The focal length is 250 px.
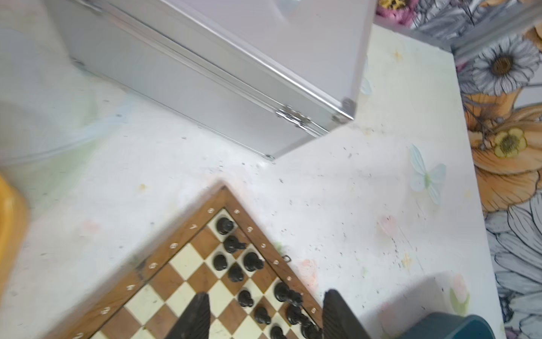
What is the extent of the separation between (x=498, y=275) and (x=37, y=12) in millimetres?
906

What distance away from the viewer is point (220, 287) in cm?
28.1

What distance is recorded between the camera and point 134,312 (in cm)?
24.4

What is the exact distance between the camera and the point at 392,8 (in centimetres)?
52.5

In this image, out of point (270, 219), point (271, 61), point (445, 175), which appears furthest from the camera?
point (445, 175)

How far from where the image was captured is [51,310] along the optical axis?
0.23m

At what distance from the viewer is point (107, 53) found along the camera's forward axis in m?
0.23

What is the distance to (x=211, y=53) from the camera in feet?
0.62

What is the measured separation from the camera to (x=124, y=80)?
10.60 inches

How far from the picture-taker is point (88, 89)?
0.891 ft

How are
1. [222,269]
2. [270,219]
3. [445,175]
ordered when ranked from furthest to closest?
[445,175] → [270,219] → [222,269]

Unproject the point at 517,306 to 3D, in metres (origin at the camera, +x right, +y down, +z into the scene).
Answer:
(0.523, 0.271, 0.554)

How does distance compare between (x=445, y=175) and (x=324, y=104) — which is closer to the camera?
(x=324, y=104)

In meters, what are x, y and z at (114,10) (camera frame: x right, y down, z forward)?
(-0.112, -0.106, 0.177)

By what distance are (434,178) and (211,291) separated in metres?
0.45

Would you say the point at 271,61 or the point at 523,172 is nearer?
the point at 271,61

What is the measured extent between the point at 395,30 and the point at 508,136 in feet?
1.11

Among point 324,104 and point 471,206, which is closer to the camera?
point 324,104

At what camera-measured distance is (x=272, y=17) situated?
0.631 feet

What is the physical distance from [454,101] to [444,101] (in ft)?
0.12

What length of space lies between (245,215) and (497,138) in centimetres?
63.1

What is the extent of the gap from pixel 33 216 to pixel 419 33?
0.75m

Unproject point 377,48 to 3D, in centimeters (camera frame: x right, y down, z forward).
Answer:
(20.6, -22.0, 49.2)
